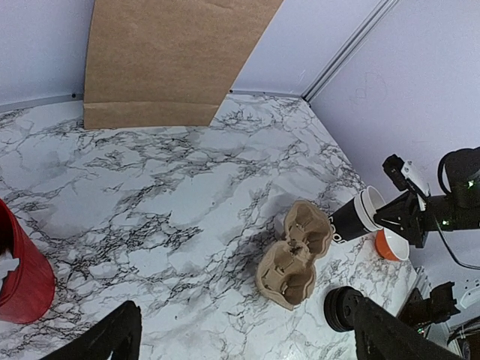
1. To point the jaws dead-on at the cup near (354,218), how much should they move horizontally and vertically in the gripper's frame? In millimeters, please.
right 208 mm / down 160 mm
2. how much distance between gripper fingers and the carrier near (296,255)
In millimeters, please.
321 mm
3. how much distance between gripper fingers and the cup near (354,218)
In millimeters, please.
415 mm
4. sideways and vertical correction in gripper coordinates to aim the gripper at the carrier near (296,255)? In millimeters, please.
right 83 mm / down 182 mm
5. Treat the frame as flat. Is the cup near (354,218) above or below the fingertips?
above
